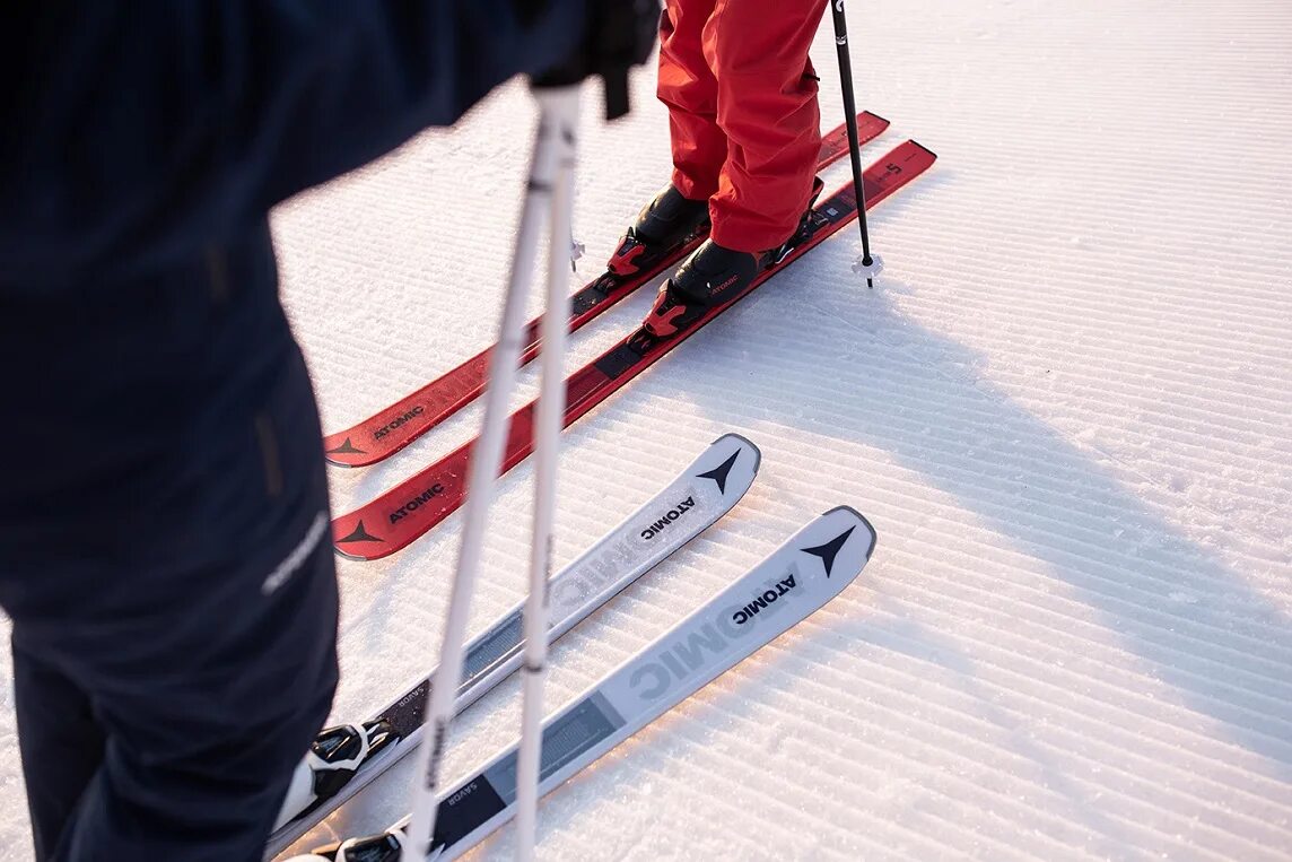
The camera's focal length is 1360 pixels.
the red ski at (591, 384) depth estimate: 2.8 m
